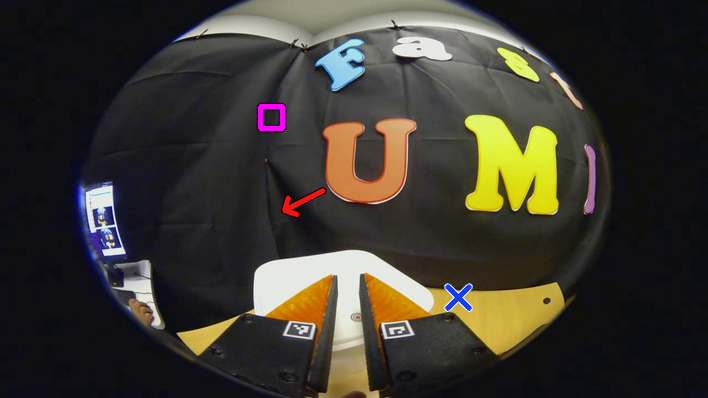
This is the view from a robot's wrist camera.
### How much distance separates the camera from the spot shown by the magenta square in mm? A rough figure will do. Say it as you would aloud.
Six hundred twelve millimetres

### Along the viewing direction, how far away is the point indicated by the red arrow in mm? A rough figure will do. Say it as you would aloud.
Six hundred sixty-three millimetres

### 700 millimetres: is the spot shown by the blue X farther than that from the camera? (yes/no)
No

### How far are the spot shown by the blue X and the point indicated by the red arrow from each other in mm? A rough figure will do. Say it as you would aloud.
Seven hundred thirty-two millimetres

